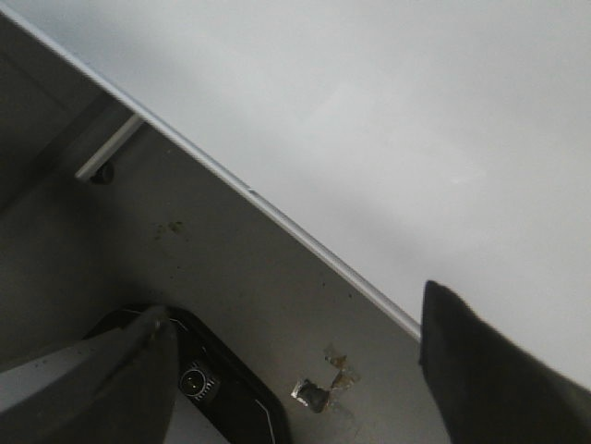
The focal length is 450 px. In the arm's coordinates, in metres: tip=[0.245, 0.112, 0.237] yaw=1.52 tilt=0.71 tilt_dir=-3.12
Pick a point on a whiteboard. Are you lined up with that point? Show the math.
Whiteboard: at (387, 119)
Spot straight below the gripper: (333, 372)
Error right in the image: about 0.052 m
Error up in the image: about 0.159 m
Image right, in the arm's axes = (cos(yaw), sin(yaw)) = (cos(1.52), sin(1.52)) = (0.051, 0.999)
Image up, in the arm's axes = (-sin(yaw), cos(yaw)) = (-0.999, 0.051)
Move = error right * image right + error up * image up = 0.052 * (0.051, 0.999) + 0.159 * (-0.999, 0.051) = (-0.156, 0.060) m
Goal = tip + move = (0.245, 0.112) + (-0.156, 0.060) = (0.089, 0.172) m
Distance to move = sqrt((-0.156)^2 + 0.060^2) = 0.167 m
Lined up (within 0.02 m)? 0.167 >= 0.02, so no
